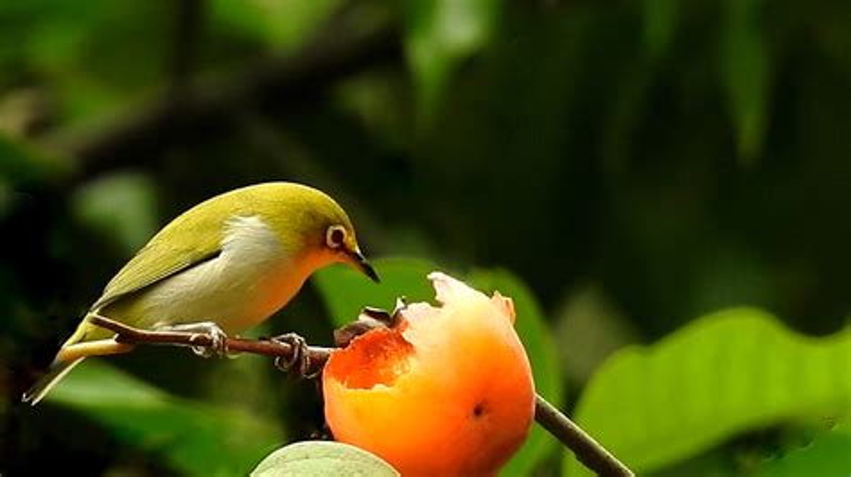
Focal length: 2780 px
Query: How big is the small bird located at 218,269 along its longest side?
a. 41 mm b. 66 mm c. 105 mm
Result: c
Query: Depth reading at the thin twig located at 207,341?
a. 729 mm b. 375 mm
Result: a
Query: From this vantage point, how far off is the small bird located at 218,269?
a. 1573 mm b. 787 mm
Result: b
Query: Give me the direct distance from the thin twig located at 207,341 to the small bird located at 218,269.
a. 41 mm b. 60 mm
Result: b
Query: What width must the gripper clear to close on the small bird located at 218,269?
a. 25 mm b. 36 mm
Result: b
